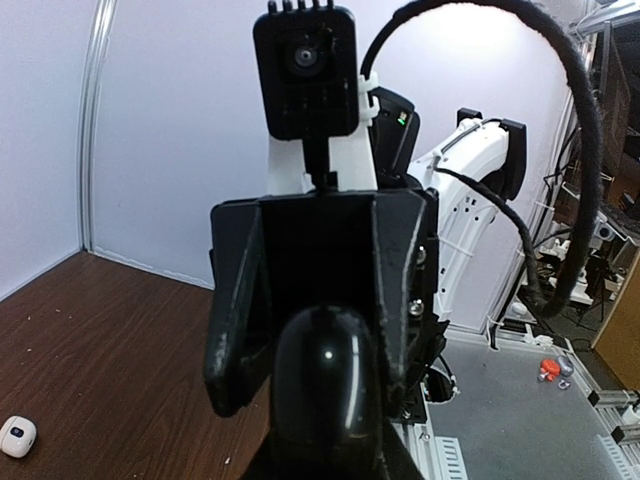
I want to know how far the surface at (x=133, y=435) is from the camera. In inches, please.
Somewhere near 12.6 inches.
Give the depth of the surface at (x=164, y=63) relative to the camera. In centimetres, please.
Maybe 57.0 centimetres.
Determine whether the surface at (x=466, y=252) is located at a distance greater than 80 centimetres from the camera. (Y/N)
N
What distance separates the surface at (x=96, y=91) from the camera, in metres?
About 0.586 metres from the camera.
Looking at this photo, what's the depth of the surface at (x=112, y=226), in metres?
Around 0.706 metres.
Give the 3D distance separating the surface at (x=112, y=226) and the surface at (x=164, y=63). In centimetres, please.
My estimate is 40.4 centimetres.
